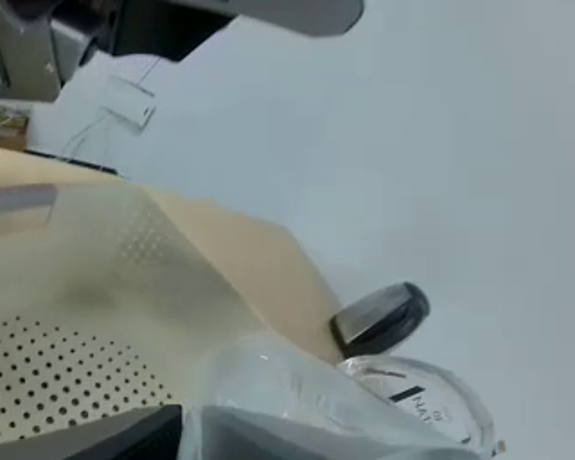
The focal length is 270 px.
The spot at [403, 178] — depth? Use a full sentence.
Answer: The distance between the lens and the spot at [403, 178] is 869 mm.
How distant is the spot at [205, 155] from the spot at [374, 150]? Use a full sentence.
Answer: The actual distance between the spot at [374, 150] and the spot at [205, 155] is close to 771 mm.
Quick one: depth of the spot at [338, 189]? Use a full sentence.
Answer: In this image, the depth of the spot at [338, 189] is roughly 964 mm.
